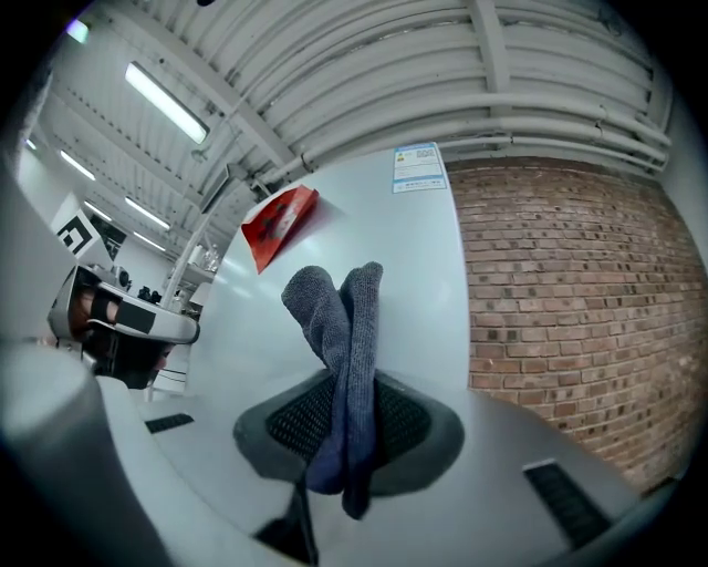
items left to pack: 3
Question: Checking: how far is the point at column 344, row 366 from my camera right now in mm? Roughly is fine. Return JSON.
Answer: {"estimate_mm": 92}

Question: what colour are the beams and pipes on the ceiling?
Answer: they're white.

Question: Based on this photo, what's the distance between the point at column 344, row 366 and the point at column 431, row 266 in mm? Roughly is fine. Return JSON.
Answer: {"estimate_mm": 104}

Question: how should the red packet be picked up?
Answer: gently, by an edge

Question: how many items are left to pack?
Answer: there are 3 items left to pack.

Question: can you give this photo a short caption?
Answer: robot gripper over a white surface

